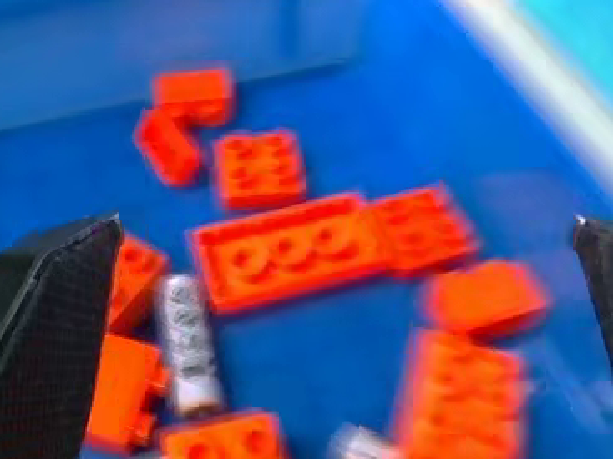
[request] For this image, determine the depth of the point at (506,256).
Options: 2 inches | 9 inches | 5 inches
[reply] 9 inches
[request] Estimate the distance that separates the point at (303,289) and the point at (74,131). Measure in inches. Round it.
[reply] 5 inches.
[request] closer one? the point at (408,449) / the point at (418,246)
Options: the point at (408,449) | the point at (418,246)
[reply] the point at (408,449)
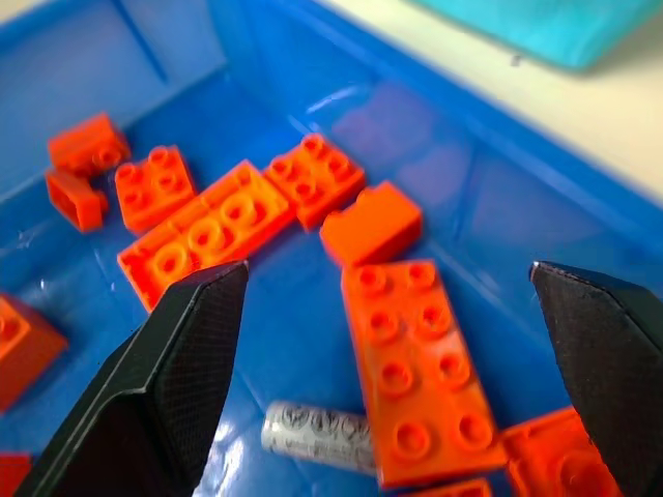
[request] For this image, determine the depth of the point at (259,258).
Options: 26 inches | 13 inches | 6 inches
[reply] 6 inches
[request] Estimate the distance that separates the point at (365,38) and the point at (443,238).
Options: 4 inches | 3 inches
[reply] 3 inches
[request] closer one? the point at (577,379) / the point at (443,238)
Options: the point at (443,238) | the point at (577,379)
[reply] the point at (577,379)
